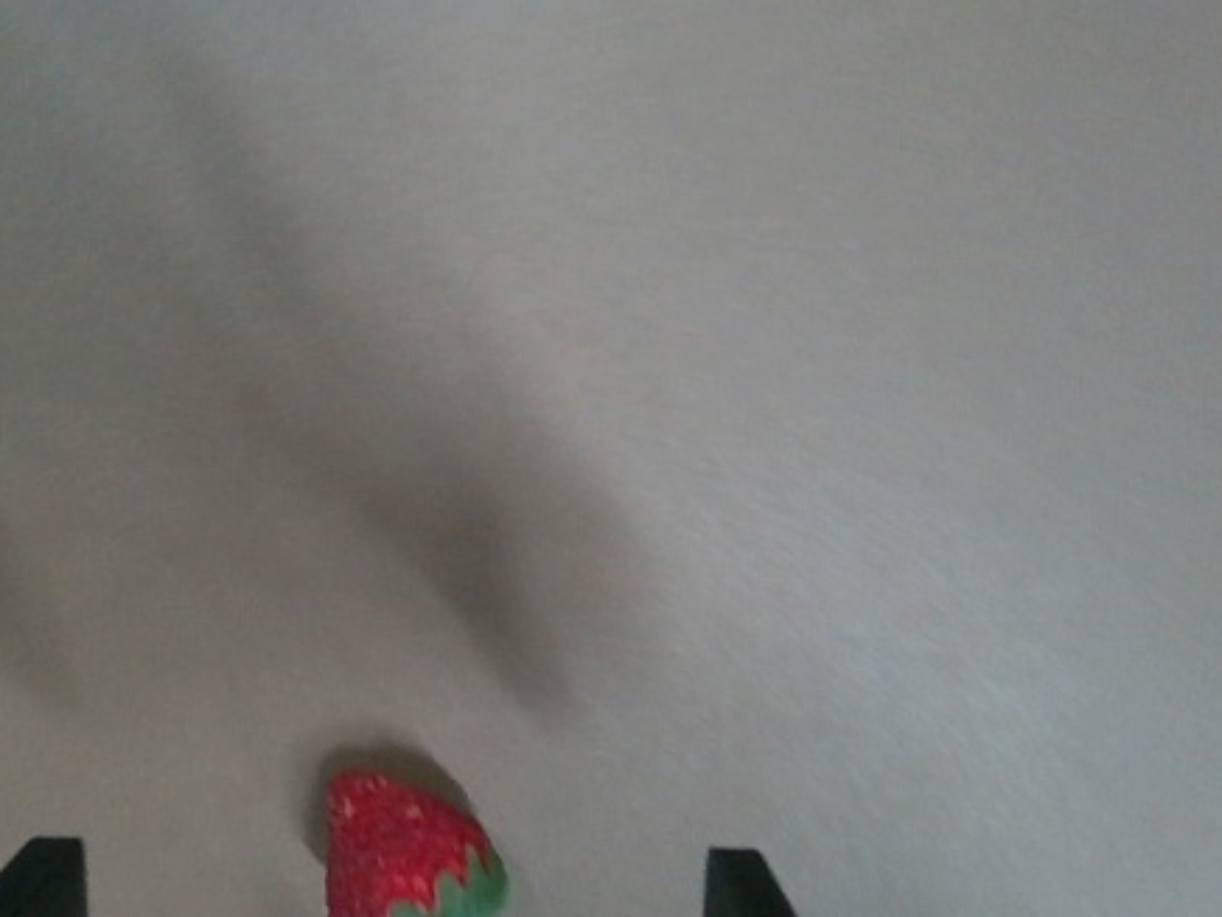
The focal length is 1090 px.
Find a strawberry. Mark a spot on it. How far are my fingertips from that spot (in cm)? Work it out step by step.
Where the fingertips would meet: at (397, 910), depth ≈ 16.4 cm
Strawberry: at (407, 876), depth ≈ 18.7 cm
Ahead = object depth - fingertip depth = 18.7 - 16.4 = 2.3 cm
Right of the fingertips ≈ 0.0 cm
Down from the fingertips ≈ 0.3 cm
Distance = √(ahead² + right² + down²) = √(2.3² + 0.0² + 0.3²) = 2.3 cm
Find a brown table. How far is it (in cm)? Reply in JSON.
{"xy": [822, 239], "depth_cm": 18.2}
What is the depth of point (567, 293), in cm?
18.4
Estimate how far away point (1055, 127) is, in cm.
17.7
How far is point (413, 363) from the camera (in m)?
0.187
